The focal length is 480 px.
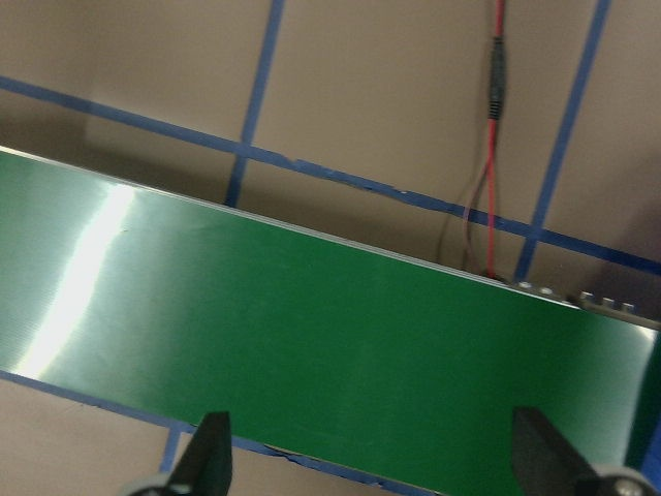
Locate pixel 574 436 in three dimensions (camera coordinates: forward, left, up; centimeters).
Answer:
(32.4, -16.4, -12.8)

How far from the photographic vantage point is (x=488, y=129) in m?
0.371

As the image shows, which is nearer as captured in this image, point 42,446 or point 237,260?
point 237,260

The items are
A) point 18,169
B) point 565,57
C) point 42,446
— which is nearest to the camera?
point 18,169

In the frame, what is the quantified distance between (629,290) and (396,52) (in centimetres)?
26.4

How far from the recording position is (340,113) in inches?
14.74

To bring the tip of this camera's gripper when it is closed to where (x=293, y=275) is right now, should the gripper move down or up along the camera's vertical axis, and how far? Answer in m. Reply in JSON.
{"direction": "up", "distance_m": 0.039}

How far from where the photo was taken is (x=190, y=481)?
0.110 m

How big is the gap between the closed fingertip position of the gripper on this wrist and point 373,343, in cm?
16.5

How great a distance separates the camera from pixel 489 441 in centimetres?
32.7

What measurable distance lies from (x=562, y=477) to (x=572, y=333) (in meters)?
0.227

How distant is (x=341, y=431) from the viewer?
1.076 feet

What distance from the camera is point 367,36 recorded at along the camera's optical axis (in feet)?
1.202

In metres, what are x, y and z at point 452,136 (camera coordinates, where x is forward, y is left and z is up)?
(0.373, -0.093, 0.086)

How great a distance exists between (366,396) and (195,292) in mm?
135

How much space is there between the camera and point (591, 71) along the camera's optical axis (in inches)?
14.29

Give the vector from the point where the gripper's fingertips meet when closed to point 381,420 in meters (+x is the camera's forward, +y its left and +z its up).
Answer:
(0.168, -0.022, -0.060)

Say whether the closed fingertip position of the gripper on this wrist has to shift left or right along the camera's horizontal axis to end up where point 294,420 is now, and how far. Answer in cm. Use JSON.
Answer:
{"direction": "left", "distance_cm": 3.8}

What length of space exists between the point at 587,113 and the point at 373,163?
6.59 inches

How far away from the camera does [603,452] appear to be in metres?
0.325

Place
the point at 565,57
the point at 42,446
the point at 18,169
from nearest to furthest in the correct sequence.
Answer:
the point at 18,169, the point at 565,57, the point at 42,446

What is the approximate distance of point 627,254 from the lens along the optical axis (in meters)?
0.380

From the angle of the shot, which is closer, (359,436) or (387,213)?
(359,436)

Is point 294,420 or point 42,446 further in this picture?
point 42,446

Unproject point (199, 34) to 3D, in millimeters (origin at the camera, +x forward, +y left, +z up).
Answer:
(371, 103, 165)

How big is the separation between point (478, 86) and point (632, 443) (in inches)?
10.88

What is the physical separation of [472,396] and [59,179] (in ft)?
1.024
